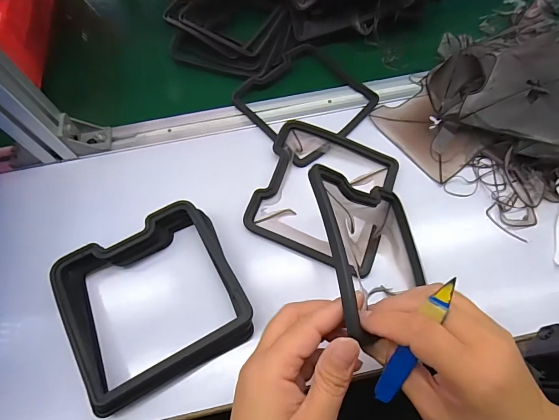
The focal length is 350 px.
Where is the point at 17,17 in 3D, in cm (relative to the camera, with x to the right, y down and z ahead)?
(-31.9, -23.6, 45.7)

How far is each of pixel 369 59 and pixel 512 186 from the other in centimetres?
25.4

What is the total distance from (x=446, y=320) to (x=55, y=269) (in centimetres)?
34.3

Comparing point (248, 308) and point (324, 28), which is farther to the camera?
point (324, 28)

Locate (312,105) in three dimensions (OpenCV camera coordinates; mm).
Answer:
(45, -136, 454)

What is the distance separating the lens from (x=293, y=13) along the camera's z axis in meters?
0.508

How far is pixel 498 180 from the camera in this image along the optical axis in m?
0.380

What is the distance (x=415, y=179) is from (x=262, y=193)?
0.576 ft

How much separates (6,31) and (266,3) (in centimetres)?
33.0

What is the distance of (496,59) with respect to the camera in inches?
15.17

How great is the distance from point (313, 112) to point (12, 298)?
0.398 metres

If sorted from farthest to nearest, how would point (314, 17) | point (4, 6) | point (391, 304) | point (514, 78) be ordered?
point (314, 17) → point (4, 6) → point (514, 78) → point (391, 304)

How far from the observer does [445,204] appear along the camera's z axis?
14.77 inches

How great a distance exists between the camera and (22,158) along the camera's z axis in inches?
17.50

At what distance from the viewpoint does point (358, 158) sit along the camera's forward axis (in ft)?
1.328

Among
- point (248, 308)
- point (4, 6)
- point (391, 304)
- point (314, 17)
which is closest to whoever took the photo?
point (391, 304)

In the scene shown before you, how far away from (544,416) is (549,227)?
222 mm

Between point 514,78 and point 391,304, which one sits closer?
point 391,304

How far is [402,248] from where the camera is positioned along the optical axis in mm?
349

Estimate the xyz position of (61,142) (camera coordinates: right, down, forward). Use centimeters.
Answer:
(-24.6, -7.7, 42.0)

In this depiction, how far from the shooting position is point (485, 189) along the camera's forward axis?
373 mm

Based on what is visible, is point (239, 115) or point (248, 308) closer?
point (248, 308)

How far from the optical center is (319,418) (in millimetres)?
197
